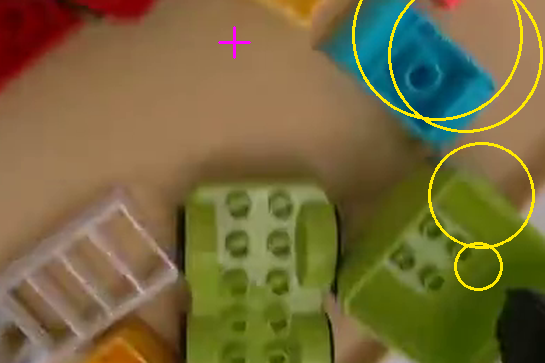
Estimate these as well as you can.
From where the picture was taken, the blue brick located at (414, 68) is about eight inches away.
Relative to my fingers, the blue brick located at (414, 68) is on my right.
